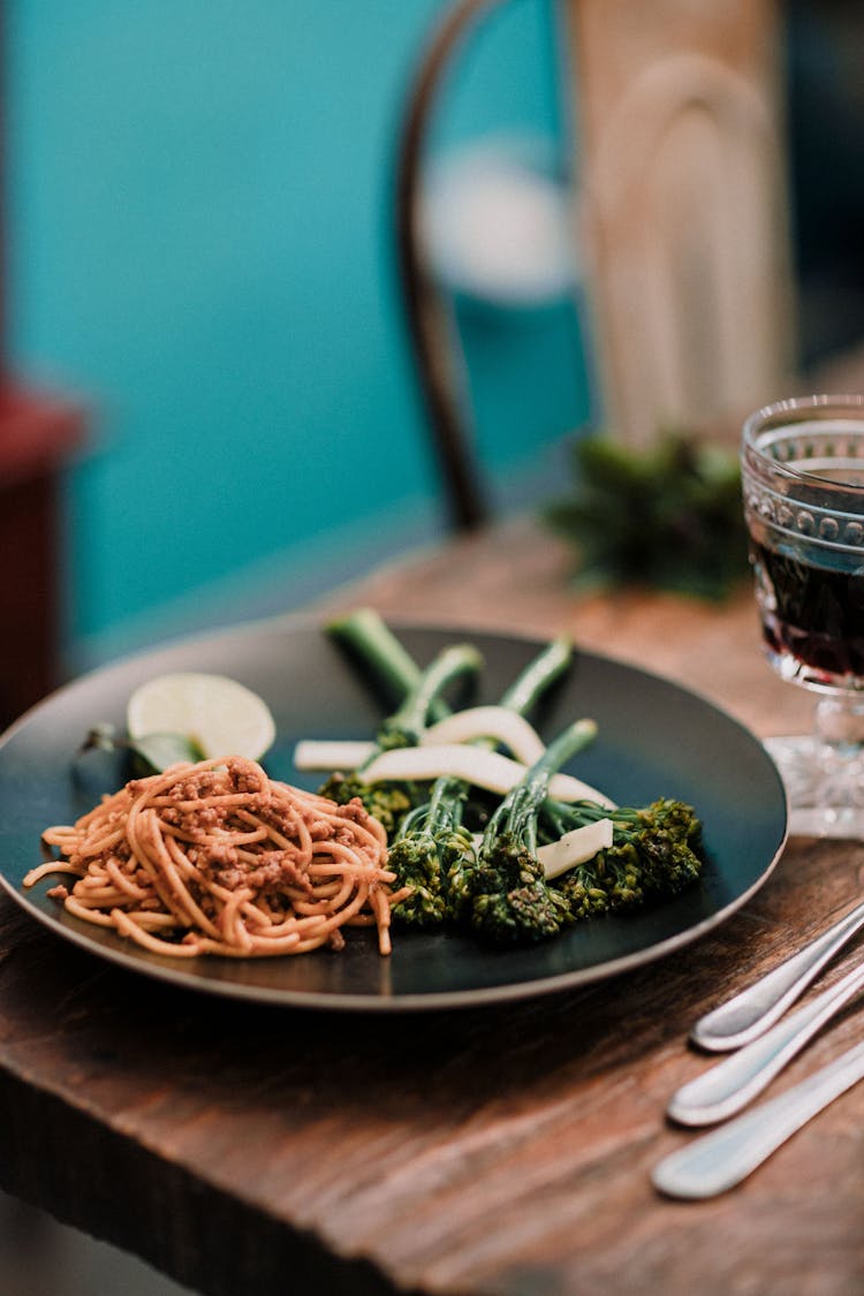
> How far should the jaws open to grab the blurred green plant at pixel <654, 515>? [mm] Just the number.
89
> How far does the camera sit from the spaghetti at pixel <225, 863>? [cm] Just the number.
69.0
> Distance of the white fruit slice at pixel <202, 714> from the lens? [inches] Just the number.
32.0
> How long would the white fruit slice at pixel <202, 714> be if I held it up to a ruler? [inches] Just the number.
2.1
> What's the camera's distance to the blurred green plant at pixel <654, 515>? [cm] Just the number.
104.1
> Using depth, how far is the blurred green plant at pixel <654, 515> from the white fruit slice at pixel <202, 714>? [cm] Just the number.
30.4
